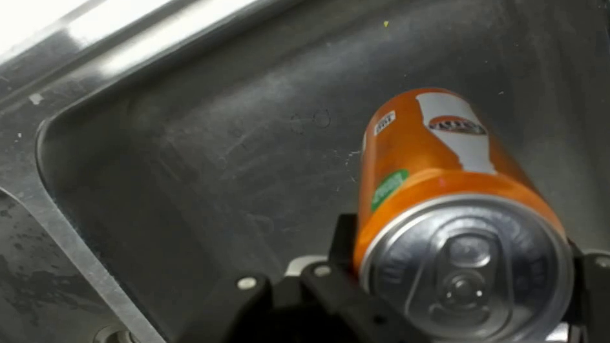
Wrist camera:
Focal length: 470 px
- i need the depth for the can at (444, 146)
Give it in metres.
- Around 0.138 metres
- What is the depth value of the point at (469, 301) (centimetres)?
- Around 12.5 centimetres
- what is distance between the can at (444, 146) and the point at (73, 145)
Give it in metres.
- Around 0.271 metres
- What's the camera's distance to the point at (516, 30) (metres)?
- Around 0.334 metres
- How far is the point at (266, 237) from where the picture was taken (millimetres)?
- Around 452 millimetres
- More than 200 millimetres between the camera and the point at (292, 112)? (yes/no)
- Yes
